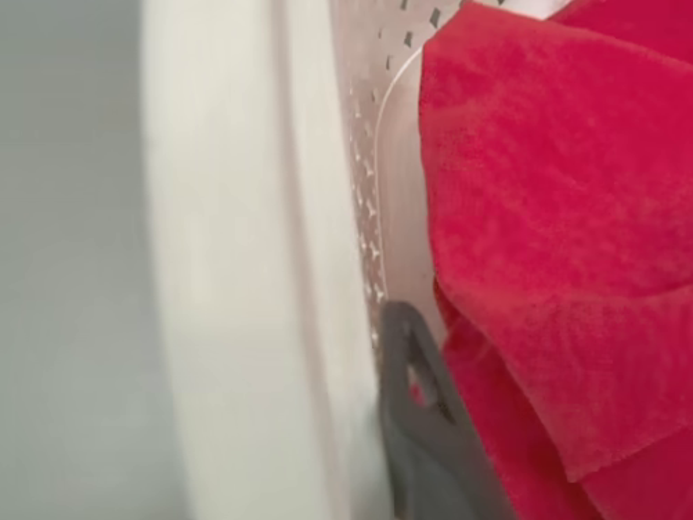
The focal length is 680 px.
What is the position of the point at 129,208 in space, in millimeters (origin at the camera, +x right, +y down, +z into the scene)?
(-69, -17, 218)

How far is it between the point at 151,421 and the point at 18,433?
0.135 ft

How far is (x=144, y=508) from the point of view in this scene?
0.676 ft

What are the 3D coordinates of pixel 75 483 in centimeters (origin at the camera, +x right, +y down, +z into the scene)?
(-8.4, 7.0, 20.5)

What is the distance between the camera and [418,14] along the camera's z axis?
0.176m

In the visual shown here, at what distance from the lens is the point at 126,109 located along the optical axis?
8.70 inches

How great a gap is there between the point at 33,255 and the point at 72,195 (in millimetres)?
23

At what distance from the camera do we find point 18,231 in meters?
0.214

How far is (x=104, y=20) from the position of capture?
0.225 m

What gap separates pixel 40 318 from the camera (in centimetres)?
21.1

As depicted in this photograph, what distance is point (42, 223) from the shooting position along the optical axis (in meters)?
0.215

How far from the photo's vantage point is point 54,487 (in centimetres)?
20.5

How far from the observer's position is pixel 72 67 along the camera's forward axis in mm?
223

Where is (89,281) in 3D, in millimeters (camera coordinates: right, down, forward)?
(-81, 7, 214)
